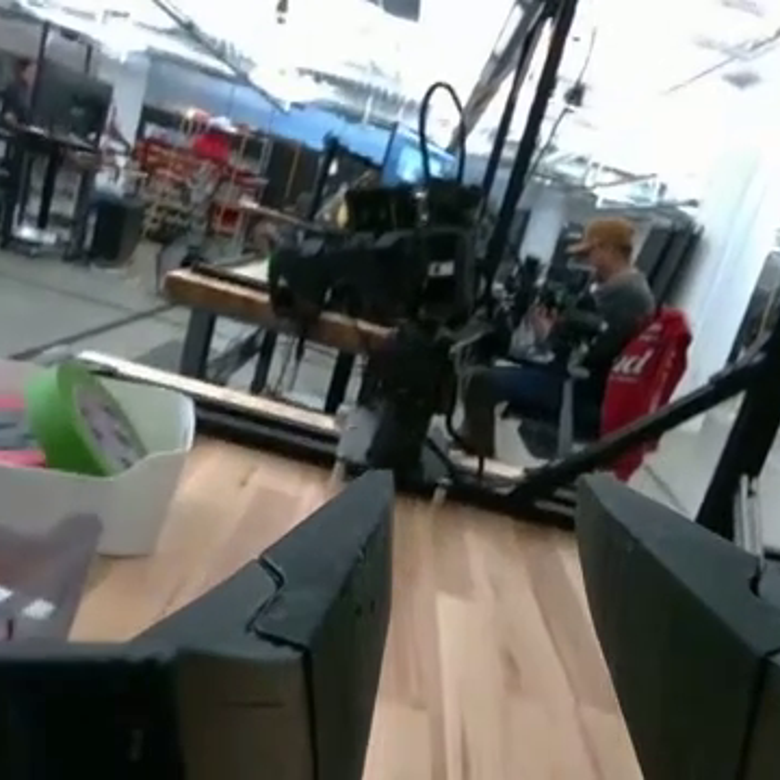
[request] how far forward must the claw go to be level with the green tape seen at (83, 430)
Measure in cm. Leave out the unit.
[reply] 32.8
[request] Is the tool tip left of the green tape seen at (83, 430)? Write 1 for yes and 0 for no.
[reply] 0
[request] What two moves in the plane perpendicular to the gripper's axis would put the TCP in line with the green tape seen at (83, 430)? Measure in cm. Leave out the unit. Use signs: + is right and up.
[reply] [-24.1, -12.3]
